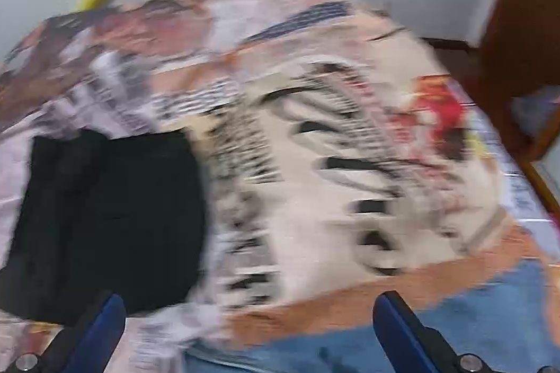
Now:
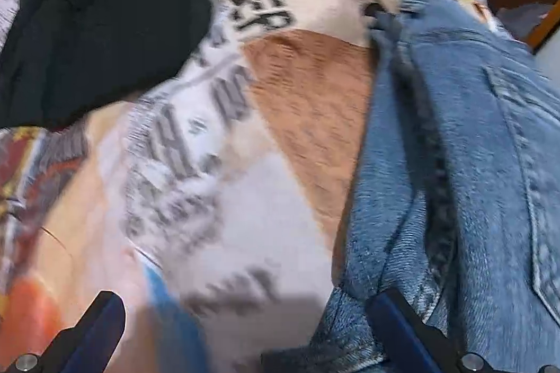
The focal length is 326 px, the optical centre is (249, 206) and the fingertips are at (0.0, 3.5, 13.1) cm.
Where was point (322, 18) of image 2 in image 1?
[311, 279]
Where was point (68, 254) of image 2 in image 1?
out of view
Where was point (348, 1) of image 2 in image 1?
[342, 240]
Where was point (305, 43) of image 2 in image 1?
[289, 316]
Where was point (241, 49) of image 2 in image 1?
[228, 320]
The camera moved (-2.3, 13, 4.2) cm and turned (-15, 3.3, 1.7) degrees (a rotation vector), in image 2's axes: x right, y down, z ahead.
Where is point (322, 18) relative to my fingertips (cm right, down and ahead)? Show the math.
Same point in image 1: (311, 279)
Lens distortion: too large to triangulate
Estimated depth ~ 20.9 cm
Right of the camera ~ 5.4 cm
Down from the camera ~ -13.9 cm
Offset = (right, down, depth) - fingertips = (5.4, -13.9, 20.9) - (0.0, 3.5, 13.1) = (5.4, -17.4, 7.8) cm
Would closing now pinch that exact spot? no
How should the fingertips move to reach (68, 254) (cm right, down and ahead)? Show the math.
Same point in image 1: out of view, so can't triangulate
Estimated depth ~ 20.0 cm
Right of the camera ~ -12.5 cm
Down from the camera ~ 3.3 cm
Offset = (right, down, depth) - fingertips = (-12.5, 3.3, 20.0) - (0.0, 3.5, 13.1) = (-12.5, -0.2, 6.9) cm
Would closing now pinch that exact spot? no
